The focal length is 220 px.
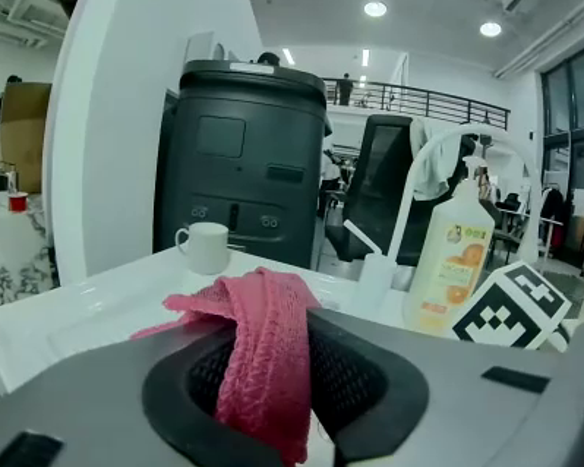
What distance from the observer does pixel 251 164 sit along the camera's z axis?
0.666 m

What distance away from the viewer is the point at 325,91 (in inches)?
25.35

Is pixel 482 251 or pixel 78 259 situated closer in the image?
pixel 482 251

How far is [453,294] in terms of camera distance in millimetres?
337

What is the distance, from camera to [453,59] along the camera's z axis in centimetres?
368.8

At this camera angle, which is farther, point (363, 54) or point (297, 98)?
point (363, 54)

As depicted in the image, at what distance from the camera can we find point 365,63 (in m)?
4.314

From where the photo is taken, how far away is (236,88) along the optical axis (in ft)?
1.951

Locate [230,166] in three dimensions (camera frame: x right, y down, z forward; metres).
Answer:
(-0.195, -0.212, 0.661)

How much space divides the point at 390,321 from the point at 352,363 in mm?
382

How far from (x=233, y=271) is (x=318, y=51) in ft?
19.513

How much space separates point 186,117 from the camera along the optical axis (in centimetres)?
62.3

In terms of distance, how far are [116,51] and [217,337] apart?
0.675m

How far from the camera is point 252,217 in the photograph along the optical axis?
713 mm

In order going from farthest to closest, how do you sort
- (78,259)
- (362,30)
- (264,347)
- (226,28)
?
(362,30) → (226,28) → (78,259) → (264,347)

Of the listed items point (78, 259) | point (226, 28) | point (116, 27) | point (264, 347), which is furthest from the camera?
point (226, 28)

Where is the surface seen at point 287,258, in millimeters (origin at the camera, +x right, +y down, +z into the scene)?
(-15, 87, 773)

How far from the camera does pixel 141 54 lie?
0.404m

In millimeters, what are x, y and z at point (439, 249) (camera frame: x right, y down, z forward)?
(244, 32, 334)

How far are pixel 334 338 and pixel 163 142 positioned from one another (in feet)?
2.777

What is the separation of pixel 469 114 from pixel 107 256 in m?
6.544

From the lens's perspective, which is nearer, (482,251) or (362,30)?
(482,251)

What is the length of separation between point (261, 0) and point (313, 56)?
183.0cm
